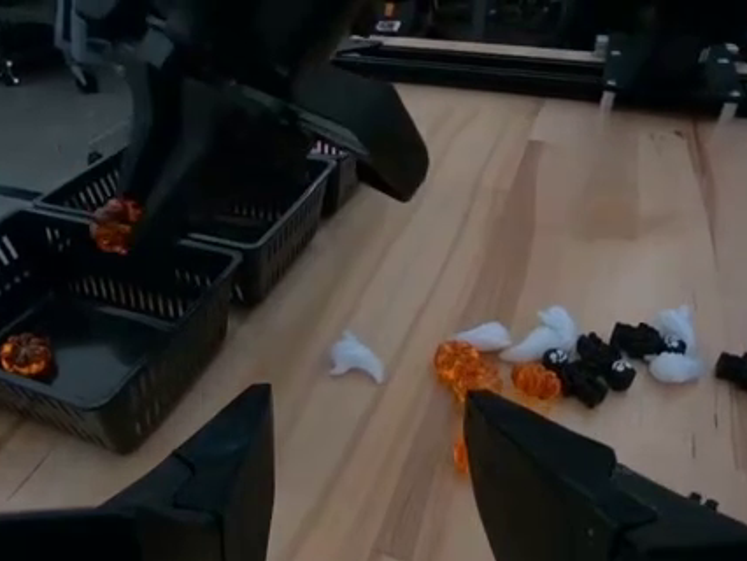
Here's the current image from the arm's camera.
the black basket @ [128, 314] forward separation from the jaw tips along the gripper's pointing direction = 22 cm
the white ghost @ [351, 356] distance (gripper tips) = 18 cm
the black basket @ [128, 314] offset left or right of the gripper = left 14 cm
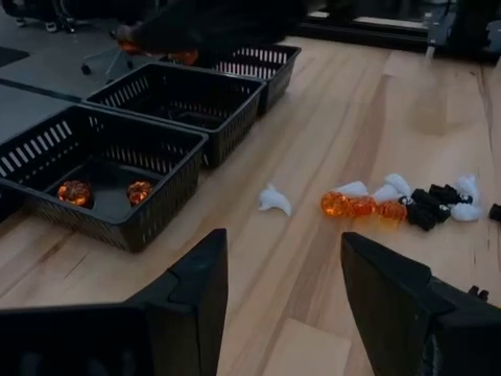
the white ghost @ [271, 198] forward separation from the jaw tips along the gripper's pointing direction = 17 cm
the black basket @ [97, 146] distance (gripper tips) = 30 cm
the white ghost @ [271, 198] offset left or right of the gripper = left 1 cm
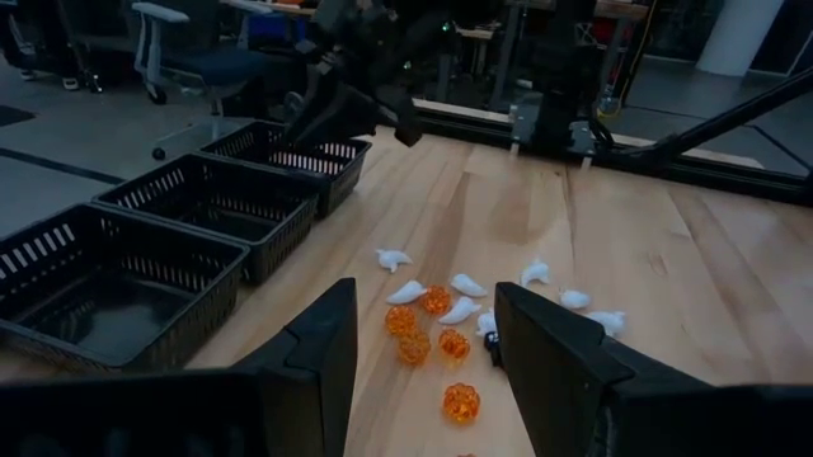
the white ghost @ [408, 293] forward separation from the jaw tips along the gripper's pointing direction = 20 cm
the black basket @ [120, 283] distance (gripper tips) = 32 cm
the white ghost @ [408, 293] offset left or right of the gripper = left 1 cm
